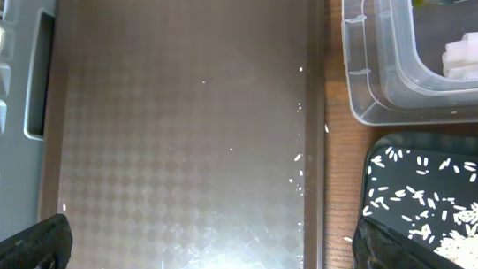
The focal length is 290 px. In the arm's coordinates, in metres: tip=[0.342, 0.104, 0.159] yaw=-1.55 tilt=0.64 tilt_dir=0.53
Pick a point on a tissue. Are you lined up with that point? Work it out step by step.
Tissue: pixel (468, 53)
Going straight down, the gripper lands at: (274, 198)
Gap right in the image ≈ 0.135 m
Gap up in the image ≈ 0.102 m
Image right, in the arm's axes = (cos(yaw), sin(yaw)) = (cos(-1.55), sin(-1.55)) = (0.021, -1.000)
Image up, in the arm's axes = (-sin(yaw), cos(yaw)) = (1.000, 0.021)
Move = gap right × image right + gap up × image up = 0.135 × (0.021, -1.000) + 0.102 × (1.000, 0.021) = (0.105, -0.133) m
Goal = tip + move = (0.342, 0.104) + (0.105, -0.133) = (0.447, -0.029) m
Distance to move = √(0.105² + (-0.133)²) = 0.169 m
Lined up (within 0.02 m)? 0.169 ≥ 0.02, so no
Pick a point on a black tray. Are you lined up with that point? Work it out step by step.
Black tray: pixel (388, 155)
Going straight down, the gripper lands at: (274, 198)
Gap right in the image ≈ 0.089 m
Gap up in the image ≈ 0.036 m
Image right, in the arm's axes = (cos(yaw), sin(yaw)) = (cos(-1.55), sin(-1.55)) = (0.021, -1.000)
Image up, in the arm's axes = (-sin(yaw), cos(yaw)) = (1.000, 0.021)
Move = gap right × image right + gap up × image up = 0.089 × (0.021, -1.000) + 0.036 × (1.000, 0.021) = (0.038, -0.088) m
Goal = tip + move = (0.342, 0.104) + (0.038, -0.088) = (0.380, 0.016) m
Distance to move = √(0.038² + (-0.088)²) = 0.096 m
Lined up (within 0.02 m)? 0.096 ≥ 0.02, so no
